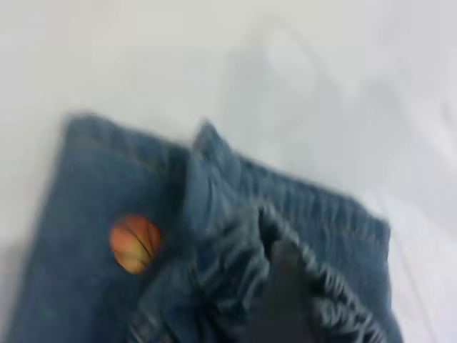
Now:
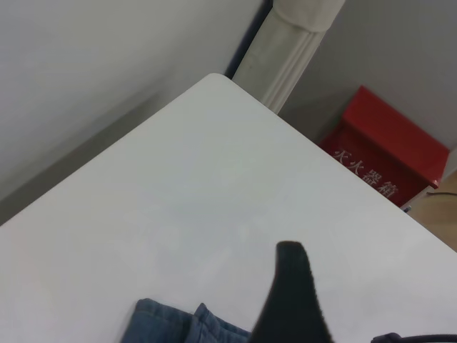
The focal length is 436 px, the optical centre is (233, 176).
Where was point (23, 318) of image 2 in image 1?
out of view
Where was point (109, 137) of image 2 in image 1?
out of view
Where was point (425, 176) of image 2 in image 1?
out of view
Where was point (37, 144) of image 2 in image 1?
out of view
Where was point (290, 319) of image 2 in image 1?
on the gripper
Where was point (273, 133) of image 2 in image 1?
out of view
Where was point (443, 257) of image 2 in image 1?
out of view
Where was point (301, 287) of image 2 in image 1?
on the gripper
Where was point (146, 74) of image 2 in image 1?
out of view
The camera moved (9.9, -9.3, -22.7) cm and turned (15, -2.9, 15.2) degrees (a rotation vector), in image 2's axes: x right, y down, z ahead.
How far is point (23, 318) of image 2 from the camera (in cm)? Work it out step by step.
Same point in image 1: out of view, so can't triangulate
Depth by eye ≈ 44.8 cm
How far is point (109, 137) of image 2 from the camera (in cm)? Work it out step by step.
Same point in image 1: out of view, so can't triangulate
Depth by eye ≈ 77.2 cm
